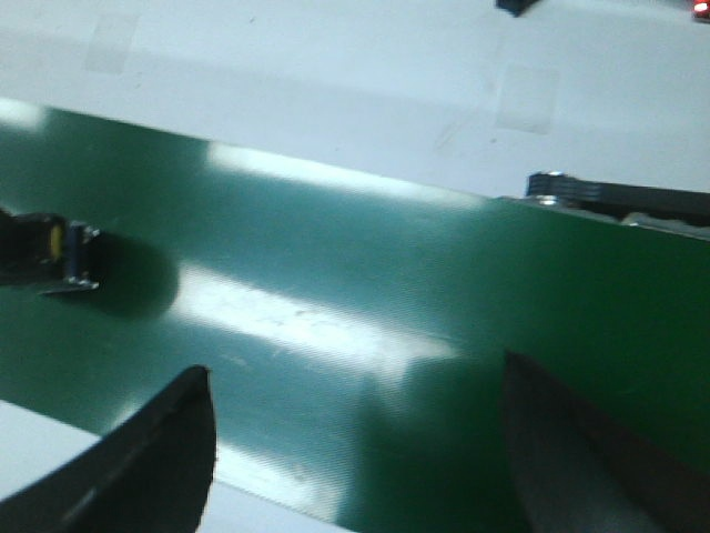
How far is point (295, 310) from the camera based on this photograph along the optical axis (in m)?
0.239

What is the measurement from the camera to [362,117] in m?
0.330

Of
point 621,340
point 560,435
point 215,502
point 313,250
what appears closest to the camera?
point 560,435

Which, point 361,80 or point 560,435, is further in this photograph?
point 361,80

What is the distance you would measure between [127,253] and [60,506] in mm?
207

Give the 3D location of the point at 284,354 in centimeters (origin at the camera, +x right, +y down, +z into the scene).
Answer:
(-2.9, 4.4, 23.5)

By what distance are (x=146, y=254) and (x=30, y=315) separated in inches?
2.53

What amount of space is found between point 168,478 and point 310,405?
14.4 cm

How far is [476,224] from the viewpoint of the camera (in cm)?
23.2

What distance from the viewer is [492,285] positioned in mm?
226

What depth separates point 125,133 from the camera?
273 mm

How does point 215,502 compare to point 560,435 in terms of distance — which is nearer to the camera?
point 560,435

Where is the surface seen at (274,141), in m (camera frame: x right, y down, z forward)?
(-0.047, -0.069, 0.336)

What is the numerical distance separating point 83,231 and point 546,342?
206 mm

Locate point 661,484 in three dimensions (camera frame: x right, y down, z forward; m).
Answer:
(0.038, 0.028, 0.068)

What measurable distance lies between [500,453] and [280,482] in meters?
0.089

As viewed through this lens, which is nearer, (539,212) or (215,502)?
(539,212)

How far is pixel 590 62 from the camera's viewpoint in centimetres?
31.2

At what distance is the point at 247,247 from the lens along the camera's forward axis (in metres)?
0.249

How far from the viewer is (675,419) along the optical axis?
0.204 metres

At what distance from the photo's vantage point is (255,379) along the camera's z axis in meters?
0.236

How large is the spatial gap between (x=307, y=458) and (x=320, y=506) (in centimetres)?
1.9

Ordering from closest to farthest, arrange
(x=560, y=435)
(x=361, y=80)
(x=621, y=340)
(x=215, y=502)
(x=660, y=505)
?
(x=660, y=505), (x=560, y=435), (x=621, y=340), (x=215, y=502), (x=361, y=80)
